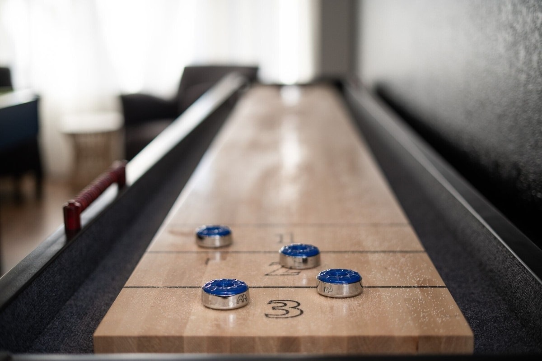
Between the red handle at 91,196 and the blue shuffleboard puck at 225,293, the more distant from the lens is the red handle.
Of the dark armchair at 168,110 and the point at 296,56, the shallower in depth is the dark armchair at 168,110.
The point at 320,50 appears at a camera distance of 6.06 m.
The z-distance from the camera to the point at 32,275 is 1.22 m.
